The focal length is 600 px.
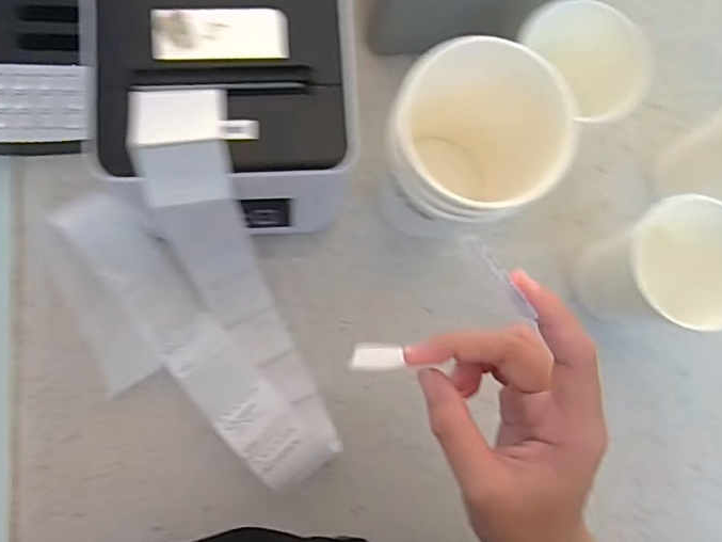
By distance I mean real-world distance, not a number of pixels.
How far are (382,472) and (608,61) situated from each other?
0.973ft

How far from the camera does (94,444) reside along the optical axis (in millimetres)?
381

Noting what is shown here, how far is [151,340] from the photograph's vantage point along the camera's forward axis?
380 millimetres

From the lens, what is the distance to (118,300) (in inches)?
14.92

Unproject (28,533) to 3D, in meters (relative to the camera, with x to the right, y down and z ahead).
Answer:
(-0.211, 0.167, 0.366)

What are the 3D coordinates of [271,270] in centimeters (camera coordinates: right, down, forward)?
(-6.1, 0.0, 40.3)

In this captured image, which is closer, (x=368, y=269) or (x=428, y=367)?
(x=428, y=367)

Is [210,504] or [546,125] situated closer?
[546,125]

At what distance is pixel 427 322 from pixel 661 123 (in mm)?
238

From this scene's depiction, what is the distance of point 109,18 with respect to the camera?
29.1 cm

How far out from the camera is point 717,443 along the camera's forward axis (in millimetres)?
438

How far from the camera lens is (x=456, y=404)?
25.6cm

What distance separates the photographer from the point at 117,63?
11.37 inches

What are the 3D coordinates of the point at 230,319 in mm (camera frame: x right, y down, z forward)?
(-86, 32, 392)

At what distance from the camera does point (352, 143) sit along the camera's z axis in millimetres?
307

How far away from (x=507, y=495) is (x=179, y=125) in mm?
222

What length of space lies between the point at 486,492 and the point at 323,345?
0.180 meters

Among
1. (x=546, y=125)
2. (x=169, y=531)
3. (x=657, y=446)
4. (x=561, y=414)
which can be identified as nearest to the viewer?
(x=561, y=414)

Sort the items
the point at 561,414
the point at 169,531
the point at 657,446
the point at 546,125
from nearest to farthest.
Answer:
the point at 561,414
the point at 546,125
the point at 169,531
the point at 657,446

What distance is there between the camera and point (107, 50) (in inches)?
11.41

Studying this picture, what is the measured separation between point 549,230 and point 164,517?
1.092ft
